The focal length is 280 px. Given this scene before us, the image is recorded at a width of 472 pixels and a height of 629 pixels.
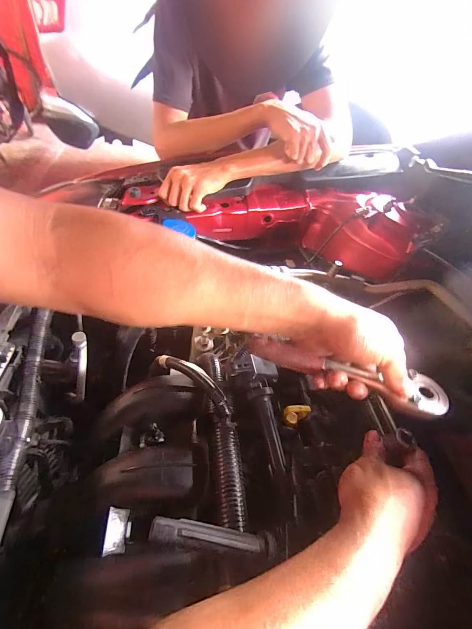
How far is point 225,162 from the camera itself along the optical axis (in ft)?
1.81

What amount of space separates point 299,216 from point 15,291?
58.0cm

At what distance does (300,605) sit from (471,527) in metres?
0.56

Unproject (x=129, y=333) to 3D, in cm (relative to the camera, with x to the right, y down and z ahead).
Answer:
(-20.1, 3.6, 53.0)

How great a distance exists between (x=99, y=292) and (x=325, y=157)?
53.2cm

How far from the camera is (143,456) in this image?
323 millimetres

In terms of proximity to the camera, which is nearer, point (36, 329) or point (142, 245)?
point (142, 245)

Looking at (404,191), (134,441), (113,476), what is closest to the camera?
(113,476)

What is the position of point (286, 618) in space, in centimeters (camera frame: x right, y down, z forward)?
(2.9, 17.5, 16.9)

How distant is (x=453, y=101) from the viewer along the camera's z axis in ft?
2.91

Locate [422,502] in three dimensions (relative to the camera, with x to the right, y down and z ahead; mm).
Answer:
(161, 162, 255)

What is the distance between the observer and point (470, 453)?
1.795 ft

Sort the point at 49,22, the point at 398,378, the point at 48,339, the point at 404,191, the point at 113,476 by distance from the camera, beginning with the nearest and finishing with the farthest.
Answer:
the point at 398,378
the point at 113,476
the point at 48,339
the point at 404,191
the point at 49,22

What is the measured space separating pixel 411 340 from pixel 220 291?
0.50m

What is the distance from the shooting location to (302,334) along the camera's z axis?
0.903ft

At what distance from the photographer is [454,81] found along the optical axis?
0.84m

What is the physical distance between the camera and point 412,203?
2.012 ft

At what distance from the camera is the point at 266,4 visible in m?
0.58

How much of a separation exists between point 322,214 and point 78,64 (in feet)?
3.97

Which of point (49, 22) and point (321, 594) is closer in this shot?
point (321, 594)

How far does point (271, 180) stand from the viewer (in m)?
0.65

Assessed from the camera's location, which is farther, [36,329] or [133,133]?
[133,133]

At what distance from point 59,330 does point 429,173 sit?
75.3cm
